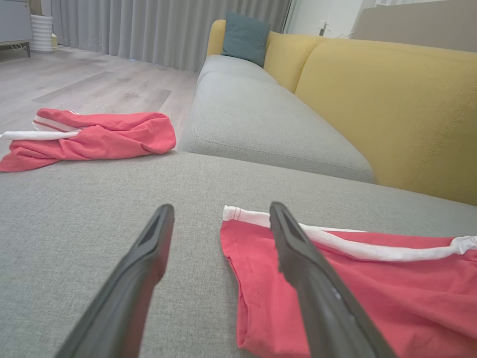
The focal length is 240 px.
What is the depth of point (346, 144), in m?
0.747
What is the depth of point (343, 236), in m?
0.276
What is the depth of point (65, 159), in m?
0.349
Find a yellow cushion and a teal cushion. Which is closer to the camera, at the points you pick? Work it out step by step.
Yellow cushion: at (431, 107), depth ≈ 59.0 cm
Teal cushion: at (246, 30), depth ≈ 241.1 cm
Depths: 59.0 < 241.1
Closer: yellow cushion
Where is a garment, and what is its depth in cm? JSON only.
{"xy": [95, 135], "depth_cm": 36.4}
